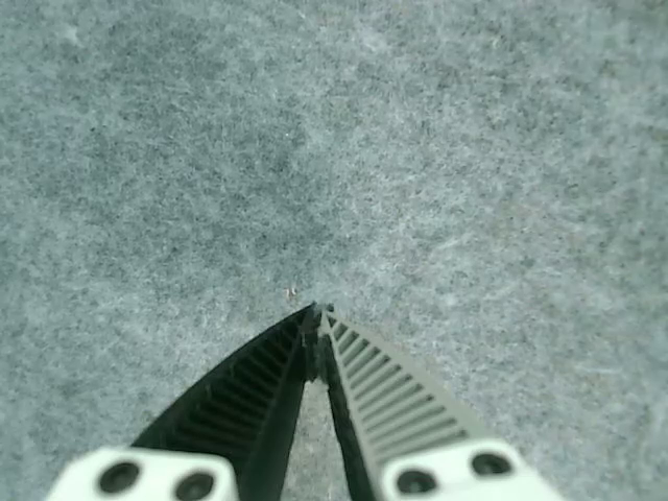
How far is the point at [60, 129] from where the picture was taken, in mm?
145 millimeters
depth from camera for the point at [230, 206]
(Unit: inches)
5.7 inches
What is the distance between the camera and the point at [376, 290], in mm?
143 millimeters
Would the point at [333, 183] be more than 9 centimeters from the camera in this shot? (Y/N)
Y
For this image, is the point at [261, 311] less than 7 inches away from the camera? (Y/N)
Y
